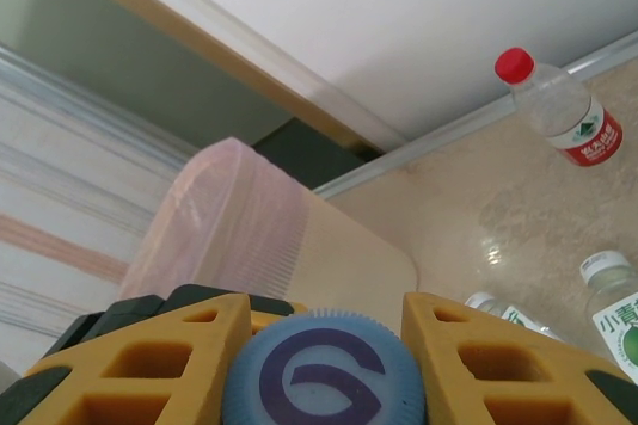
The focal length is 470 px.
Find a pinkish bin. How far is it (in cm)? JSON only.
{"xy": [233, 222], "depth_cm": 46.6}
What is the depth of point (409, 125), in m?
0.870
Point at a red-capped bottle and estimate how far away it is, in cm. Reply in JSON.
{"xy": [560, 114], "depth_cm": 44.8}
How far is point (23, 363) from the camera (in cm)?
66.7
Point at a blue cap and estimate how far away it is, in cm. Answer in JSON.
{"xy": [325, 377], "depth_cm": 7.2}
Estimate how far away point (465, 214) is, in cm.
62.1
